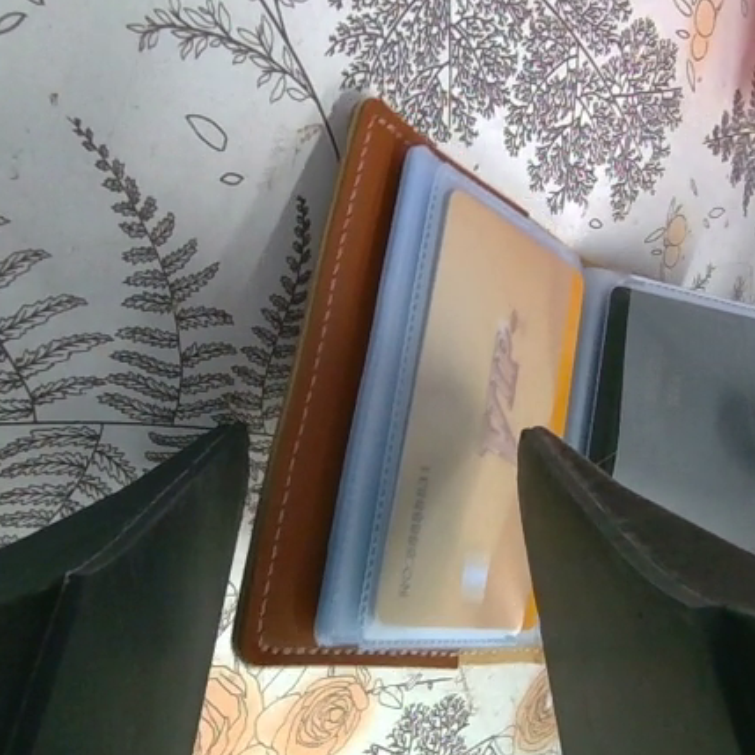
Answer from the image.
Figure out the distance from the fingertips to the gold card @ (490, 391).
The fingertips are 2.6 cm from the gold card @ (490, 391).

